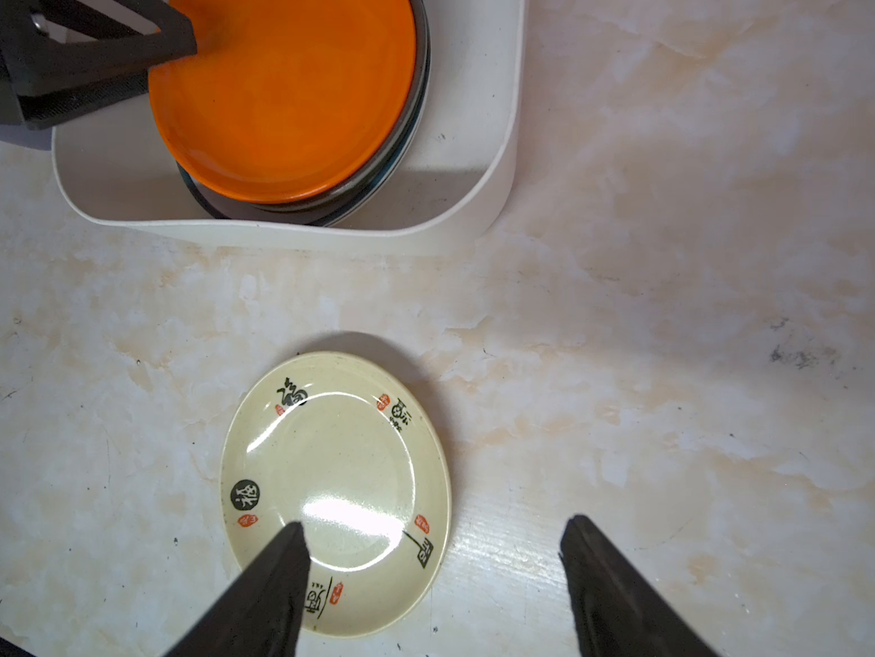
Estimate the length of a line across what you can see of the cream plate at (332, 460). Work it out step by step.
Actual size ≈ 15.2 cm
Edge pixels: (243, 400), (431, 581)
Size in the image = √((431 − 243)² + (581 − 400)²) = 261 px
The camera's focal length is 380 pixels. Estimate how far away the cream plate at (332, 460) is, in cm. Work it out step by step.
Depth = focal length × actual size ÷ size in the image = 380 × 15.2 ÷ 261 = 22.1 cm
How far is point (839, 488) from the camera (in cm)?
17.4
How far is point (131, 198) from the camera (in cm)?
23.4
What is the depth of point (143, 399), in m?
0.28
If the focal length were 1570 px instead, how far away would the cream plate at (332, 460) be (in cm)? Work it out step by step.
Depth = focal length × actual size ÷ size in the image = 1570 × 15.2 ÷ 261 = 91.4 cm
